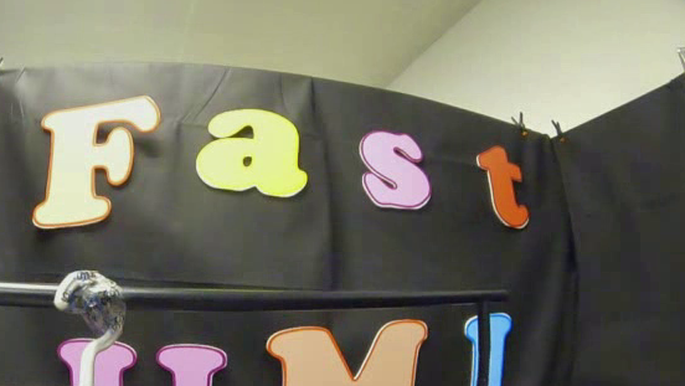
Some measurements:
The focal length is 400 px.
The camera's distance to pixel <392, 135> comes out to 924 mm.
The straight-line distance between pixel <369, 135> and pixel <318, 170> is 181 mm.
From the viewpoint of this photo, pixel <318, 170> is 790 mm away.
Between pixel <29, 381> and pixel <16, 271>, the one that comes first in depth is pixel <29, 381>.
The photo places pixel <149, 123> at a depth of 734 mm.
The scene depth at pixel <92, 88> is 765 mm.
